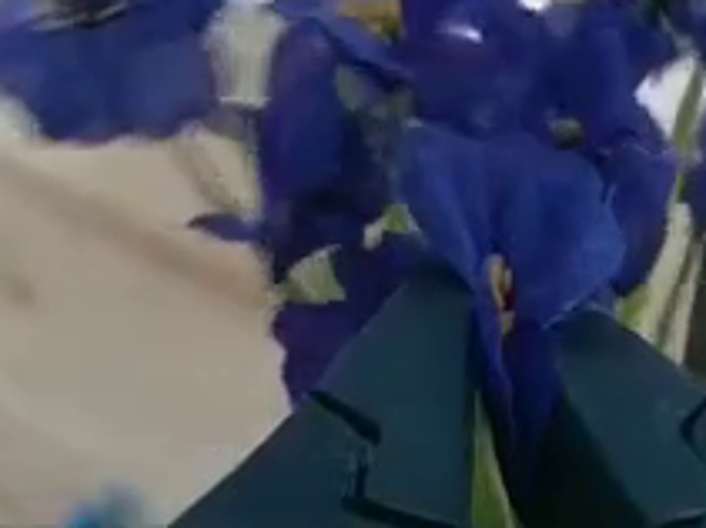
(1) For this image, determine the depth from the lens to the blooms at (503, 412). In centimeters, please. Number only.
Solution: 9.4
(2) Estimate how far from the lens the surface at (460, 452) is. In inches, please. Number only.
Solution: 2.8
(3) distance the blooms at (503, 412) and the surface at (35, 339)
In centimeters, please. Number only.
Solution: 37.4
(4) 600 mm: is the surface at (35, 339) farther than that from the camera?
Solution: No.
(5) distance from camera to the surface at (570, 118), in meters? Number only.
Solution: 0.117
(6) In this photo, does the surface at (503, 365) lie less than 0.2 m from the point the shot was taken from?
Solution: Yes.
